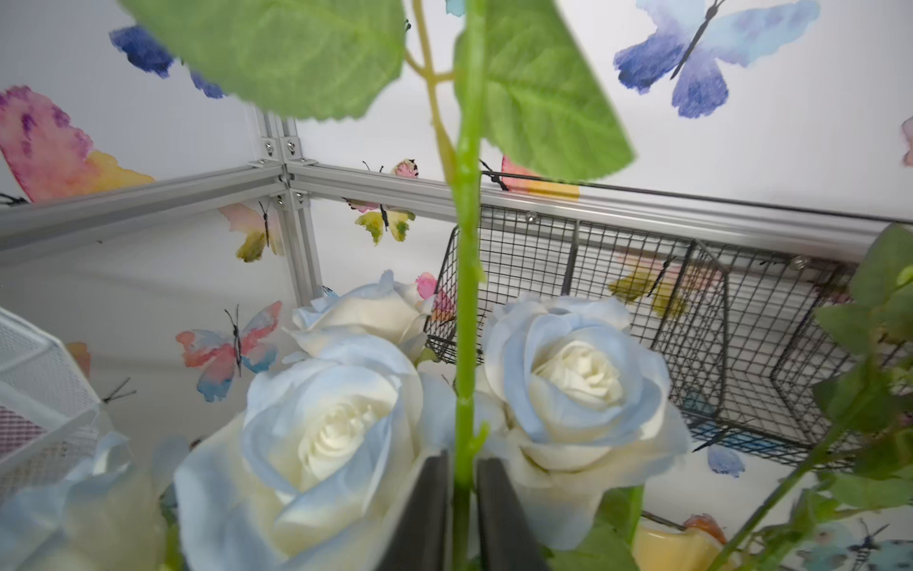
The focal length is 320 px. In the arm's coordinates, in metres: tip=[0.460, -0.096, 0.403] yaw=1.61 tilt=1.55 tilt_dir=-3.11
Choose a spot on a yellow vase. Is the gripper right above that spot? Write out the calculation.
Yellow vase: at (664, 552)
Going straight down, the gripper lands at: (461, 472)
Error right in the picture ≈ 0.169 m
Error up in the picture ≈ 0.062 m, ignoring height (the point only appears below the landing spot because of the viewpoint)
Picture right, in the arm's axes = (cos(yaw), sin(yaw)) = (cos(1.61), sin(1.61)) = (-0.039, 0.999)
Picture up, in the arm's axes = (-sin(yaw), cos(yaw)) = (-0.999, -0.039)
Move = error right * picture right + error up * picture up = 0.169 * (-0.039, 0.999) + 0.062 * (-0.999, -0.039) = (-0.069, 0.166) m
Goal = tip + move = (0.460, -0.096) + (-0.069, 0.166) = (0.391, 0.070) m
Distance to move = sqrt((-0.069)^2 + 0.166^2) = 0.180 m
Lined up (within 0.02 m)? 0.180 >= 0.02, so no
